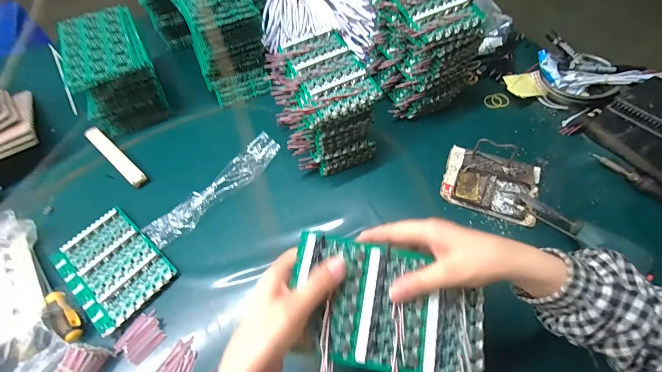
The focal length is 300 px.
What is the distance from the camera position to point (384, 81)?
63.6 centimetres

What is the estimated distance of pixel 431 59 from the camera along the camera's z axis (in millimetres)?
504

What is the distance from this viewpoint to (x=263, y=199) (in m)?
0.53

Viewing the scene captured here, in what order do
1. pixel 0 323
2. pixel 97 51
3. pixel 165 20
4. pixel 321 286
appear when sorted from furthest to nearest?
1. pixel 165 20
2. pixel 97 51
3. pixel 0 323
4. pixel 321 286

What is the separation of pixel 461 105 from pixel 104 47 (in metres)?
0.70

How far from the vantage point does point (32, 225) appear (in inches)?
19.22

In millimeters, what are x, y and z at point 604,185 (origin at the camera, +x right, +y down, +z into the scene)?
(447, 0, 486)

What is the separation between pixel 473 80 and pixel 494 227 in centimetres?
34.0

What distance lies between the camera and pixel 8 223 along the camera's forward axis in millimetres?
470

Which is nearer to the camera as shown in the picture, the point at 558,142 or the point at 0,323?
the point at 0,323

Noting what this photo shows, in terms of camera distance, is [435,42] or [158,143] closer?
[435,42]

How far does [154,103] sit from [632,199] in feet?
2.85

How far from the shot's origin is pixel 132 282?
448 millimetres

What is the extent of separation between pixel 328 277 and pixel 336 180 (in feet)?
0.98

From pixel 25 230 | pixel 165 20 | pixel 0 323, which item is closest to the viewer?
pixel 0 323

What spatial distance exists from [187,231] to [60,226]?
21.9 cm

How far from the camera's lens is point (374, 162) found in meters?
0.57

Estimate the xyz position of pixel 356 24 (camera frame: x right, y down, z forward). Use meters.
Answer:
(0.064, -0.403, 0.744)

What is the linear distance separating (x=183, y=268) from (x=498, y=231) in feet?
1.64

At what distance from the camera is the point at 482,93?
2.044 feet

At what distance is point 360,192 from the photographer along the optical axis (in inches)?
20.91

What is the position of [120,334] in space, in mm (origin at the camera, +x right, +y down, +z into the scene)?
(-297, 210, 421)
